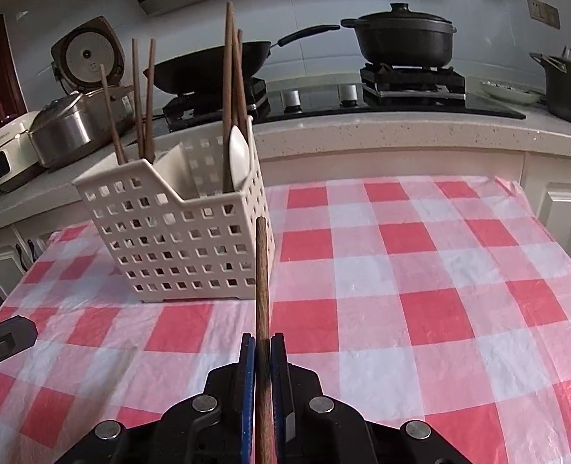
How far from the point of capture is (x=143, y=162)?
0.202 metres

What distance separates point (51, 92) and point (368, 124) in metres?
1.251

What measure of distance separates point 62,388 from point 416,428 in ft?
0.968

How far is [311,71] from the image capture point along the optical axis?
89.4cm

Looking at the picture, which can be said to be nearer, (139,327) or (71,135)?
(139,327)

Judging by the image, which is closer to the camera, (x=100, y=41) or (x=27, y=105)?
(x=100, y=41)

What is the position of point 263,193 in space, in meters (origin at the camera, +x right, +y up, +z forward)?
(-0.021, 0.037, 0.289)

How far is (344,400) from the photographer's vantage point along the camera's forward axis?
180 millimetres

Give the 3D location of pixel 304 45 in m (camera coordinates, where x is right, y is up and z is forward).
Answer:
(0.069, 0.596, 0.852)

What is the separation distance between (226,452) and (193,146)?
0.267 m

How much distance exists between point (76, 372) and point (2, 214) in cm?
61.4

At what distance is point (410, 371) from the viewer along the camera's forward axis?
0.619 feet

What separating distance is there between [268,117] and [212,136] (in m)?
0.268

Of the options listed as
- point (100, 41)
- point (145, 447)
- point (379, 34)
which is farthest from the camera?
point (100, 41)

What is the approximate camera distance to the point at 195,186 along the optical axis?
29.5 cm

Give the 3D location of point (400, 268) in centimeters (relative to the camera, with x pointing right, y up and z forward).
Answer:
(11.2, -3.3, 28.3)

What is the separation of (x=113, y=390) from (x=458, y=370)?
27.2 centimetres

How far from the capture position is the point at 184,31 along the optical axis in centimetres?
82.1

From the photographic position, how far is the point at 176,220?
0.761 ft

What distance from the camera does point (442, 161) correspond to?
1.413 ft

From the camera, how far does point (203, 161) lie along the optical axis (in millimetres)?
284

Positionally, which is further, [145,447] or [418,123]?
[418,123]

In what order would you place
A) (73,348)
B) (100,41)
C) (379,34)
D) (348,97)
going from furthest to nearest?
(100,41), (379,34), (348,97), (73,348)
